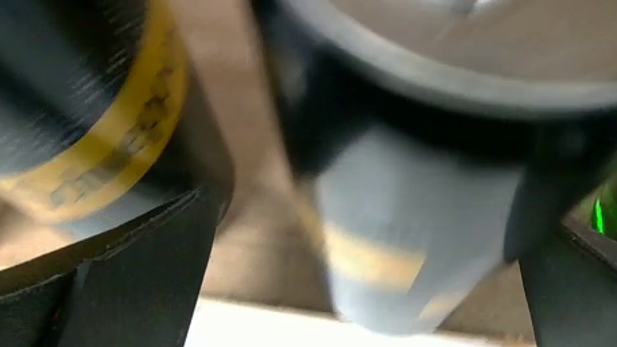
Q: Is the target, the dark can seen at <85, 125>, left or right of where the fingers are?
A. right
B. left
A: B. left
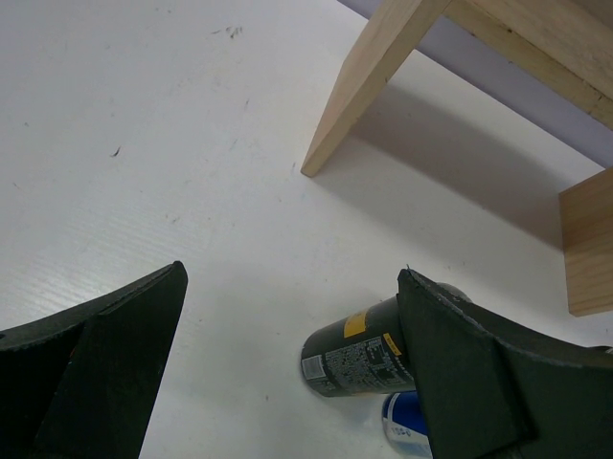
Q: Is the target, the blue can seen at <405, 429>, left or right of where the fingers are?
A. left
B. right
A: B. right
